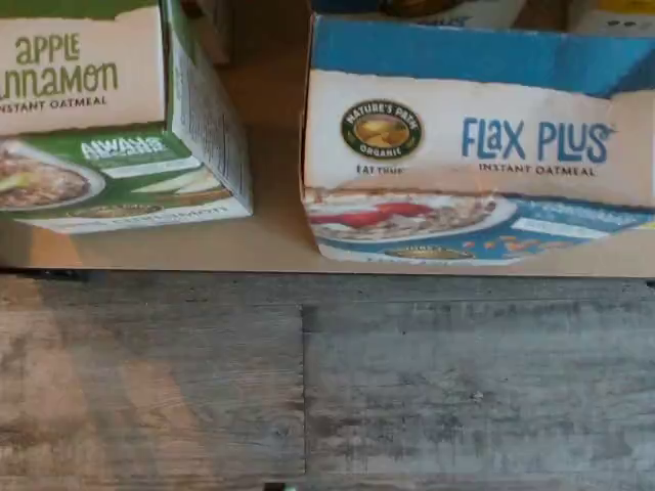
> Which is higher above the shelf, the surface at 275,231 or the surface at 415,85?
The surface at 415,85 is higher.
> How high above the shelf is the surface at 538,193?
Its height is 199 mm.
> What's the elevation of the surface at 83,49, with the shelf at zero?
Its height is 201 mm.
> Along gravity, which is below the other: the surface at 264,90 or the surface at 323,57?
The surface at 264,90 is lower.
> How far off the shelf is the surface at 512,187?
Its height is 198 mm.
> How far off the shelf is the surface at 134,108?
Its height is 203 mm.
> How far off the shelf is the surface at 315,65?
Its height is 200 mm.
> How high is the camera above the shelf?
It's 414 mm up.
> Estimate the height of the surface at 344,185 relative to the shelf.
Its height is 200 mm.
